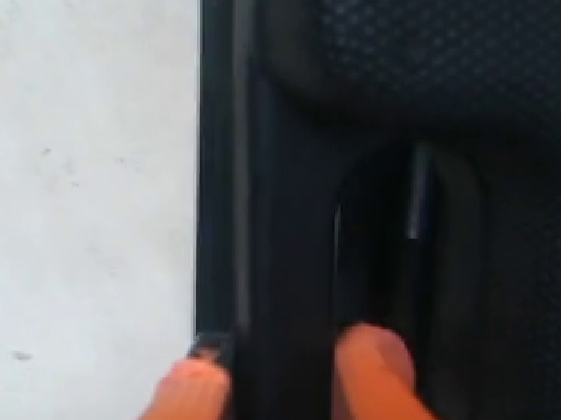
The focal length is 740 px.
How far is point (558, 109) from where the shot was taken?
0.094 meters

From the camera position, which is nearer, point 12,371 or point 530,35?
point 530,35

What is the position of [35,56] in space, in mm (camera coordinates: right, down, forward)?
(-70, -44, 211)

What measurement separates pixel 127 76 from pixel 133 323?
0.244 feet

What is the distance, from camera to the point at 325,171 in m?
0.096

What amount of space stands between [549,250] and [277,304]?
0.126 ft

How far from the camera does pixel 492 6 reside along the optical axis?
0.089 m

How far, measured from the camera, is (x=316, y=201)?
96 millimetres

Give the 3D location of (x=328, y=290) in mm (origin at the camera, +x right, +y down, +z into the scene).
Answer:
(6, 11, 100)

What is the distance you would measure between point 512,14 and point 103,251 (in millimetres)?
159

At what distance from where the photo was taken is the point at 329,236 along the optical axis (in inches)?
3.86

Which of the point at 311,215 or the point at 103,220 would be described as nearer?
the point at 311,215

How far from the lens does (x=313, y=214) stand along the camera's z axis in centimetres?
9.7

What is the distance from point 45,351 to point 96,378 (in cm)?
1.7

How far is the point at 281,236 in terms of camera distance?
0.097 m

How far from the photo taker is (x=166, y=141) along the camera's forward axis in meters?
0.215

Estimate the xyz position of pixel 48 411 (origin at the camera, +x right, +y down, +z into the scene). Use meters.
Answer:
(-0.071, 0.062, 0.231)

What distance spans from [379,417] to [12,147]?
0.526 feet

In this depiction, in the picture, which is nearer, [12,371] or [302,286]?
[302,286]

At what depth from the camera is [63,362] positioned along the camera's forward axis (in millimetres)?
228
